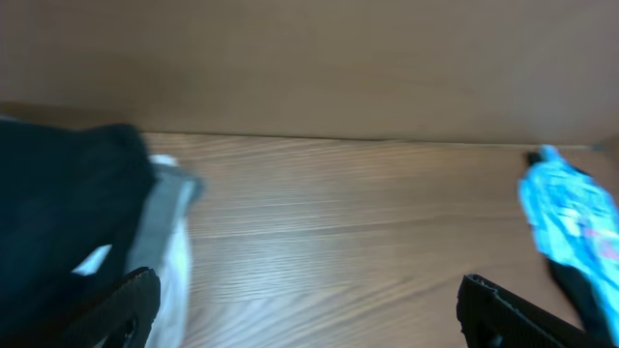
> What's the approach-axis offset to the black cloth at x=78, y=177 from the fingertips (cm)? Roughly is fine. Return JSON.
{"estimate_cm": 18}
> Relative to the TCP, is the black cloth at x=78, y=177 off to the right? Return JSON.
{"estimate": false}
